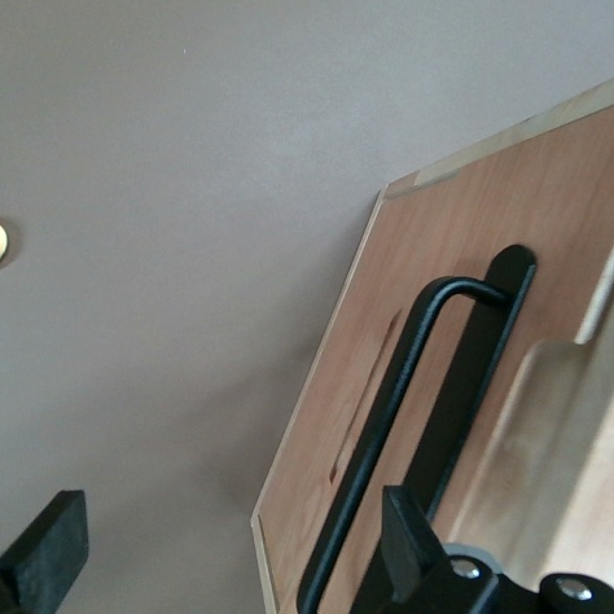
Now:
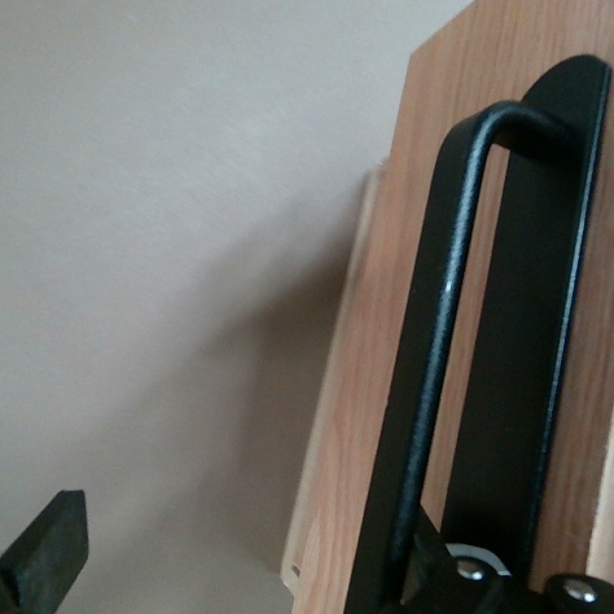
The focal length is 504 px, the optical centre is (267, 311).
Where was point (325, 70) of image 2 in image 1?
[347, 99]
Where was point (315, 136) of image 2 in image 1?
[329, 158]
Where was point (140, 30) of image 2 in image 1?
[188, 61]
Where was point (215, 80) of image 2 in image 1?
[246, 106]
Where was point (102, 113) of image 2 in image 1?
[150, 130]
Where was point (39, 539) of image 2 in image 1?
on the gripper
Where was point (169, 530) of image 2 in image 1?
[165, 464]
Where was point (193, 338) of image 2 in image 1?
[201, 319]
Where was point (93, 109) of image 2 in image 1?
[143, 127]
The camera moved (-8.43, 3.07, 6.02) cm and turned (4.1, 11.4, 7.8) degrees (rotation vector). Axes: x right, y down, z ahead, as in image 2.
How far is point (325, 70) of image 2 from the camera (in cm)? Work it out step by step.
Match in image 1: (347, 99)
Lens distortion: small
With the camera's turn undone = (347, 99) rotated by (-4.1, -11.4, -7.8) degrees = (219, 140)
Disparity in x = 219 - 325 = -106 px
Pixels from centre = 219 - 267 = -48 px
Depth = (focal length * move right - pixels from centre * move ahead) / disparity = (504 * (-8.43) - (-48) * 6.02) / (-106) = (-4248.72 - (-288.96)) / (-106) = -3959.76 / (-106) = 37.4 cm
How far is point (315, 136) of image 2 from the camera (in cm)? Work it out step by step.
Match in image 1: (329, 158)
Lens distortion: small
With the camera's turn undone = (329, 158) rotated by (-4.1, -11.4, -7.8) degrees = (210, 197)
Disparity in x = 210 - 315 = -105 px
Pixels from centre = 210 - 267 = -57 px
Depth = (focal length * move right - pixels from centre * move ahead) / disparity = (504 * (-8.43) - (-57) * 6.02) / (-105) = (-4248.72 - (-343.14)) / (-105) = -3905.58 / (-105) = 37.2 cm
